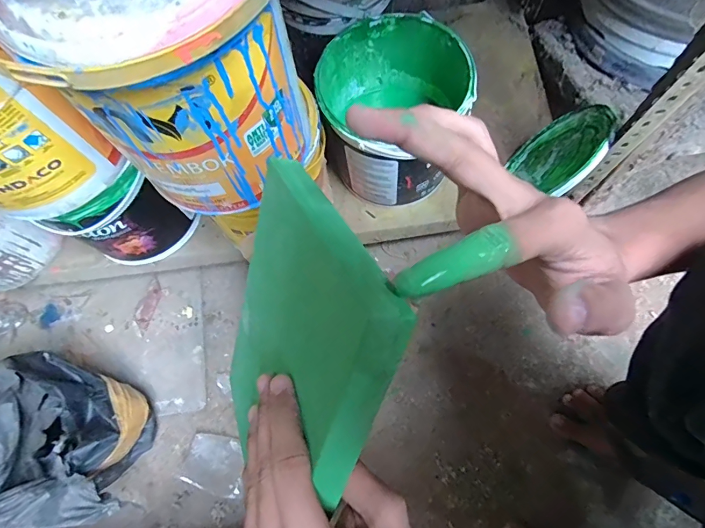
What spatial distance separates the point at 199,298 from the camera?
671mm

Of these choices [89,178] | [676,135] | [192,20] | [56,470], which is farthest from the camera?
[676,135]

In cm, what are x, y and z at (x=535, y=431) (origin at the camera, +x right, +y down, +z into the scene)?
(27.6, 25.2, 60.3)

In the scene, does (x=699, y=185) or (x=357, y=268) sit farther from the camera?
(x=699, y=185)

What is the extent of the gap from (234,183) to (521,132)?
484 mm

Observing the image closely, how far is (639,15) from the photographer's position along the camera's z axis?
54.5cm

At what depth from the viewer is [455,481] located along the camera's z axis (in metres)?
0.583

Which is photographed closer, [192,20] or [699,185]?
[192,20]

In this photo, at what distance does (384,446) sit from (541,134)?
0.522 meters

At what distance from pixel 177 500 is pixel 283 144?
0.546 metres

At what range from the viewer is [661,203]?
0.852 ft

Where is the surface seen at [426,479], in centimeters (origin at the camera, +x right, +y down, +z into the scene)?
(10.8, 31.4, 58.7)

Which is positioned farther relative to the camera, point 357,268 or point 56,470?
point 56,470

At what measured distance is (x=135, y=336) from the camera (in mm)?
655

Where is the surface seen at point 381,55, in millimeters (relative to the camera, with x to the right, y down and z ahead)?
(40, -285, 550)

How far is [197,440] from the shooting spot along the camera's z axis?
1.999 feet

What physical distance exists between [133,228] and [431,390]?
0.475 metres

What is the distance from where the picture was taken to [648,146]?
1.627 ft

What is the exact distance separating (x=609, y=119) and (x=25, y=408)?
0.789 metres

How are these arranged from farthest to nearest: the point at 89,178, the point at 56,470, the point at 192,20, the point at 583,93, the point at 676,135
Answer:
the point at 583,93, the point at 676,135, the point at 56,470, the point at 89,178, the point at 192,20

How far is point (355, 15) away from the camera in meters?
0.480

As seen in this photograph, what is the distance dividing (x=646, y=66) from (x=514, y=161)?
0.212 meters

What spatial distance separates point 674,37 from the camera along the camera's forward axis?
525 mm
